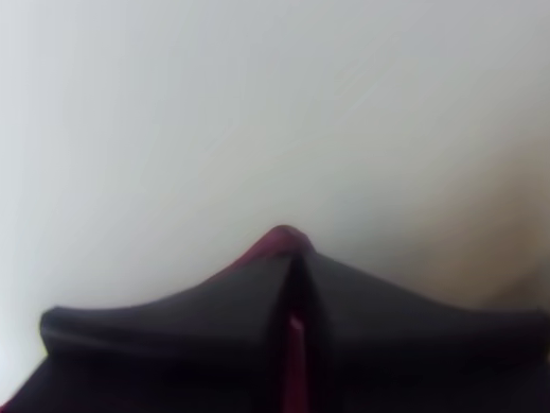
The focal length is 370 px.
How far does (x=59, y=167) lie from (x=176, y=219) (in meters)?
0.151

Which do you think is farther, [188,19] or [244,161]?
[244,161]

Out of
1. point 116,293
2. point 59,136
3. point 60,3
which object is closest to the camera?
point 60,3

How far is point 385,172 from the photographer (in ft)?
1.164

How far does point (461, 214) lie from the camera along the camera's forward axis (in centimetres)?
37.4

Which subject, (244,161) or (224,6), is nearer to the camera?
(224,6)

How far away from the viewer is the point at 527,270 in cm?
40.3

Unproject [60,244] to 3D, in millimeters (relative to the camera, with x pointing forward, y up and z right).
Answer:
(402, -55, -270)

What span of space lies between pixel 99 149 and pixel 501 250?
485mm

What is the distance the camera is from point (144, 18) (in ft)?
0.975

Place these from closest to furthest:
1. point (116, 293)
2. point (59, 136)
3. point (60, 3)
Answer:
point (60, 3)
point (59, 136)
point (116, 293)

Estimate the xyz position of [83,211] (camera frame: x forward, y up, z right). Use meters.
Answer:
(0.382, -0.011, -0.222)

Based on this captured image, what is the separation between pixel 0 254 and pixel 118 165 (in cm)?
27.3

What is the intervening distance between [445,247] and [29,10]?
548 mm

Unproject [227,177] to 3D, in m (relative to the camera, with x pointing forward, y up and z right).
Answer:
(0.360, 0.028, -0.047)

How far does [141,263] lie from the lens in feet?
1.326

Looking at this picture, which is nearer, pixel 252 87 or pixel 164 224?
pixel 252 87

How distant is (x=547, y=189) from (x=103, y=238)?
54.0cm

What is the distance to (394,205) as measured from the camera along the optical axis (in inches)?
14.54

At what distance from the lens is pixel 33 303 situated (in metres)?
0.449

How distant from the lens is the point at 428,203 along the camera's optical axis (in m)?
0.368

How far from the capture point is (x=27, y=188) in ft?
1.229

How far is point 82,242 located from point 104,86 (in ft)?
0.623
